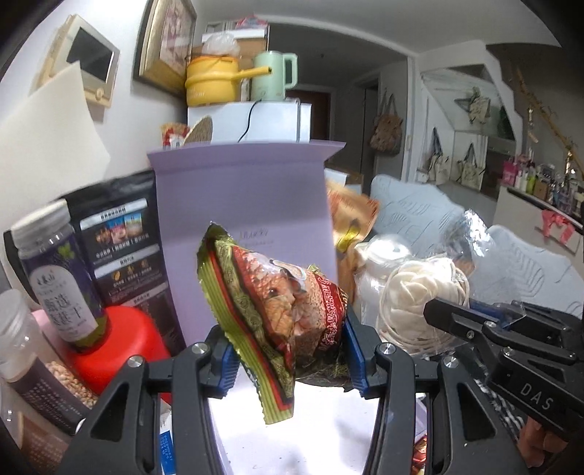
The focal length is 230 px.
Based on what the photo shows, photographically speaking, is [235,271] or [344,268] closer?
[235,271]

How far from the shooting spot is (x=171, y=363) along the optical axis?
0.225 ft

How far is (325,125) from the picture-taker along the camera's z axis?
3.422 m

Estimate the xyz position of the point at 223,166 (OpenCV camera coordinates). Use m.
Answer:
(-0.080, -0.096, 0.247)

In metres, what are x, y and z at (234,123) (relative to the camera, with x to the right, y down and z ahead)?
(-0.222, -0.489, 0.771)

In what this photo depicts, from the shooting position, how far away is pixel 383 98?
186.1 centimetres

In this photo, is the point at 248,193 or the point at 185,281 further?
the point at 248,193

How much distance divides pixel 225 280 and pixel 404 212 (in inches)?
29.43

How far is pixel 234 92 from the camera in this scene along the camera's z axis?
2.433ft

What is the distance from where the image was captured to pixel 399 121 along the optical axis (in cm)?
168.6

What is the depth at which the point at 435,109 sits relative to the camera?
57.33 inches

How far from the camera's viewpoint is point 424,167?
1671 mm

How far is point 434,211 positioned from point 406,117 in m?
1.563

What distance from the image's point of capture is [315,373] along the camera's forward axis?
0.090 m

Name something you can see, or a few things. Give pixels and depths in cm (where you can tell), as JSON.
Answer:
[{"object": "open lilac box", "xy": [252, 205], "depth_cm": 26.5}, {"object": "pale cord coil", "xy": [420, 300]}, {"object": "snack bag", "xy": [277, 307], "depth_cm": 7.8}]

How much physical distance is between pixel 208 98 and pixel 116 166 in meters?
0.481

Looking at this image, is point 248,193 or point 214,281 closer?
point 214,281

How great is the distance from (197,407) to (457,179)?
260.8 centimetres
